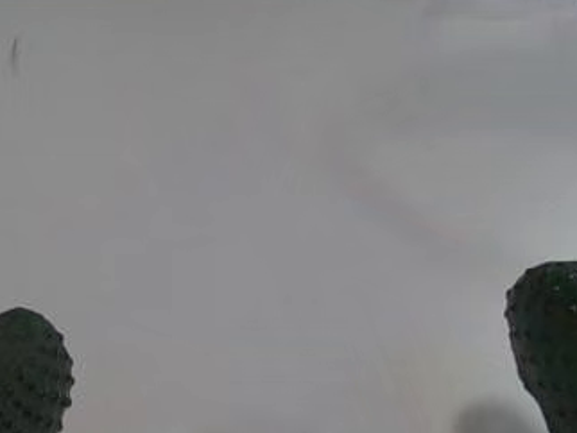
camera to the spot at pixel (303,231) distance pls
17.9 centimetres.

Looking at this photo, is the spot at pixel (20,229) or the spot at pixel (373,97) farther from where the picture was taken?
The spot at pixel (373,97).

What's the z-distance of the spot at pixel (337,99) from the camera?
23.3 centimetres.

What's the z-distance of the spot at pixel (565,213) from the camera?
18.0 centimetres.

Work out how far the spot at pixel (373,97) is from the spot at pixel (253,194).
6.1 centimetres.

